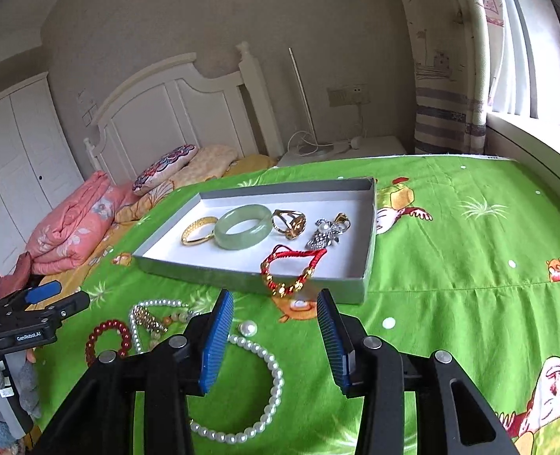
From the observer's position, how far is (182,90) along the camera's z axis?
1032 millimetres

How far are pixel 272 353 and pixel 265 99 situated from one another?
3.454 feet

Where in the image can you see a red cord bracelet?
(293,268)

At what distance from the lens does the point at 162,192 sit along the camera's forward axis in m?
0.909

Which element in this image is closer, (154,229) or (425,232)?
(425,232)

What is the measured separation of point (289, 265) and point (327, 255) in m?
0.039

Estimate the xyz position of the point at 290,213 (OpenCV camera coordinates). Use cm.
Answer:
(1.4, -1.8, 31.2)

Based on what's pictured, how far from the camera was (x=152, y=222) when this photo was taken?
1.449 feet

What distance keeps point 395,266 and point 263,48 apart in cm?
108.4

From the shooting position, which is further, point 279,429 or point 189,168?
point 189,168

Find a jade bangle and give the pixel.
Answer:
(243, 227)

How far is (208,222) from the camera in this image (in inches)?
14.11

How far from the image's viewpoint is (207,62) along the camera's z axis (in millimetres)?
951

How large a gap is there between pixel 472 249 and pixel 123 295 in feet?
1.371

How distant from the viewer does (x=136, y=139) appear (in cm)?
128.4

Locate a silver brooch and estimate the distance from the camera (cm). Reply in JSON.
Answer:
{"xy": [326, 233], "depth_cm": 25.1}

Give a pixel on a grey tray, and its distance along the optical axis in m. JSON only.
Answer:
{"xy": [234, 275], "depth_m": 0.211}

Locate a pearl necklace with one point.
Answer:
(269, 390)

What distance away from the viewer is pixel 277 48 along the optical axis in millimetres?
853

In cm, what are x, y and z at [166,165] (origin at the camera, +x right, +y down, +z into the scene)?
(-49.8, -27.8, 95.6)

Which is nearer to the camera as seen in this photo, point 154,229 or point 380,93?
point 154,229

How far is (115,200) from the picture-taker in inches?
42.51
